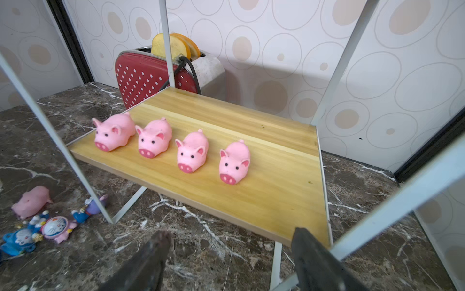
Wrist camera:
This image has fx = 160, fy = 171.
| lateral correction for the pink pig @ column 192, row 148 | left |
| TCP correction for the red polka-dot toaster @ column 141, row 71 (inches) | 8.1 left, 2.4 up |
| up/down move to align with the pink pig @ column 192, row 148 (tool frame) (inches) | 0.3 up |
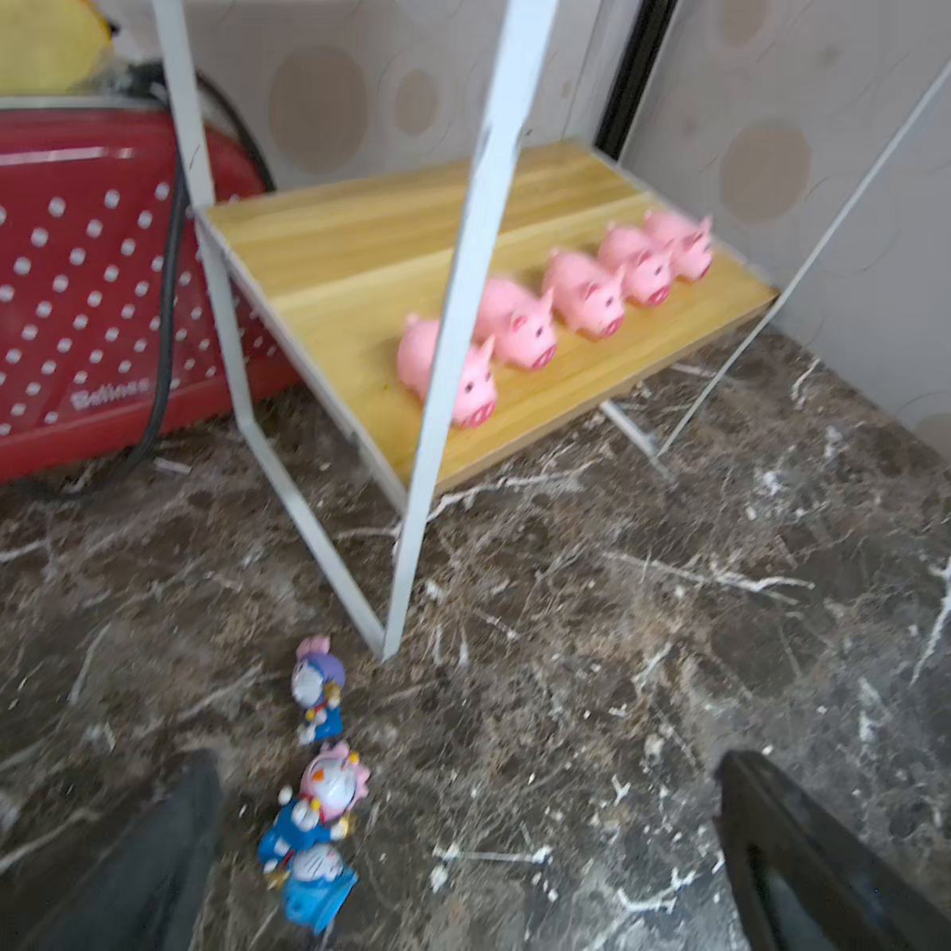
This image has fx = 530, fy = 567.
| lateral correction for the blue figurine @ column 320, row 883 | left |
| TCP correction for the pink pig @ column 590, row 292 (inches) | 2.4 right, 1.8 up |
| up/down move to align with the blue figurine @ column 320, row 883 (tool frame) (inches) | 6.8 down |
